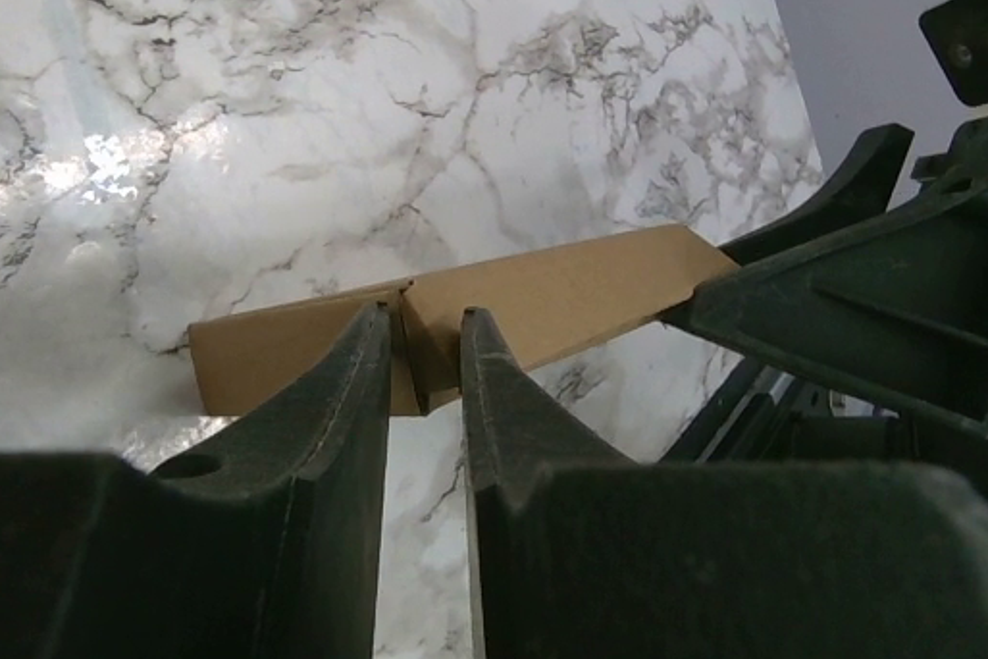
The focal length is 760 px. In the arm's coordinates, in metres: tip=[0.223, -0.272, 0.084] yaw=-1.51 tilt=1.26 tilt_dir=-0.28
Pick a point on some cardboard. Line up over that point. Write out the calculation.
Cardboard: at (557, 301)
Where the gripper would land: (425, 327)
Gap right in the image ~ 0.038 m
Gap up in the image ~ 0.009 m
Image right, in the arm's axes = (cos(yaw), sin(yaw)) = (cos(-1.51), sin(-1.51)) = (0.061, -0.998)
Image up, in the arm's axes = (-sin(yaw), cos(yaw)) = (0.998, 0.061)
Move = gap right * image right + gap up * image up = 0.038 * (0.061, -0.998) + 0.009 * (0.998, 0.061) = (0.011, -0.037) m
Goal = tip + move = (0.223, -0.272) + (0.011, -0.037) = (0.234, -0.309) m
Length of the move = sqrt(0.011**2 + (-0.037)**2) = 0.039 m
Lined up to begin with (within 0.02 m)? 0.039 >= 0.02, so no
